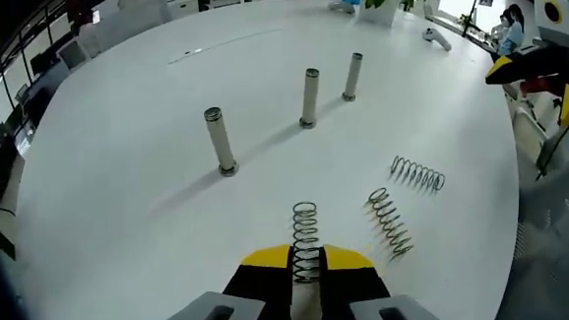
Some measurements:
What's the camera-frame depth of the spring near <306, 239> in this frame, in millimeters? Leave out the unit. 129
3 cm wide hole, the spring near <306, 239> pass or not Yep
